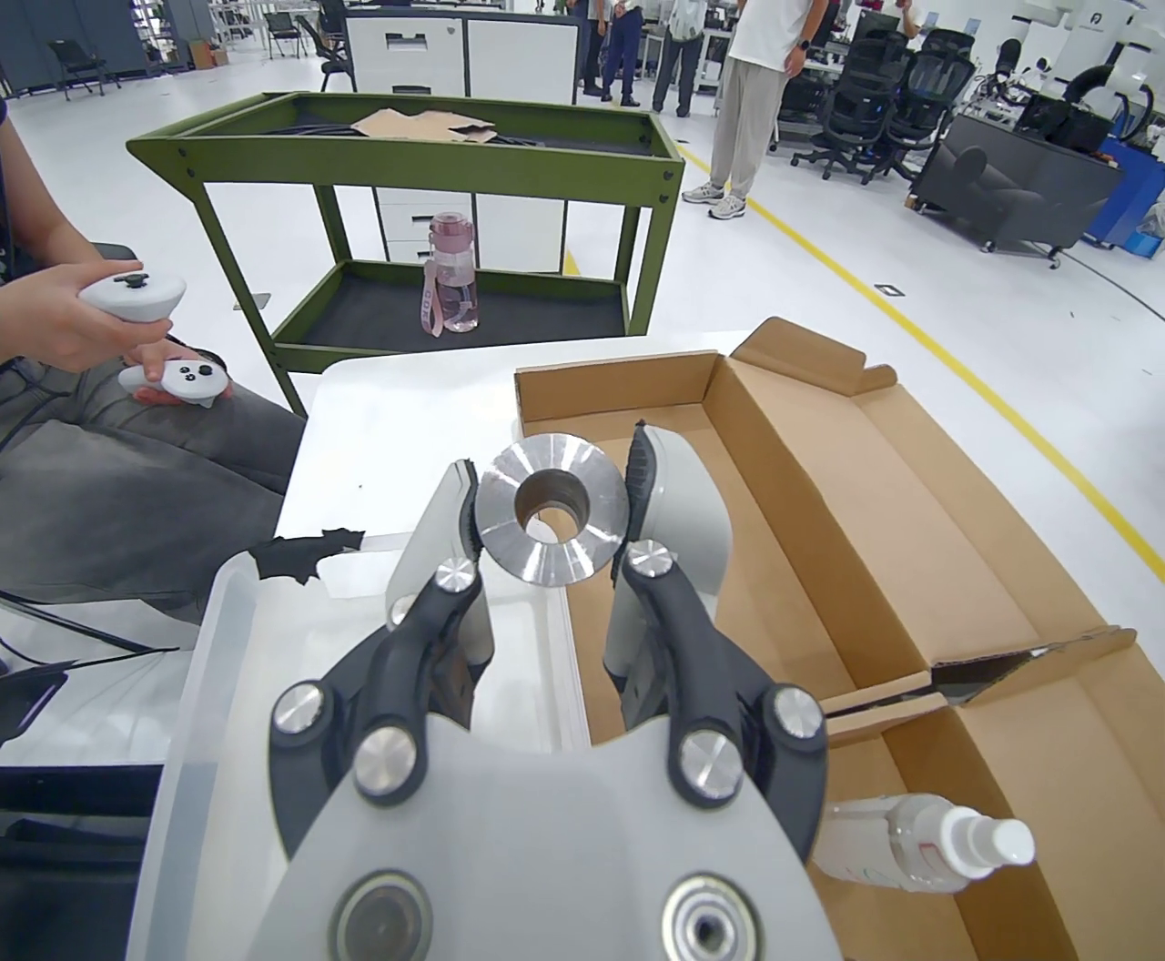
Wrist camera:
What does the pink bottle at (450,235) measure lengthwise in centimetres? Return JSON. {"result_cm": 22.1}
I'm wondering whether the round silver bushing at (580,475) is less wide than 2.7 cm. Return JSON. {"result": false}
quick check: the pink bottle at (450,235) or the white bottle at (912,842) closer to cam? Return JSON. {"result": "white bottle"}
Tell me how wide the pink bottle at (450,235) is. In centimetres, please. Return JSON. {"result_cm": 9.2}
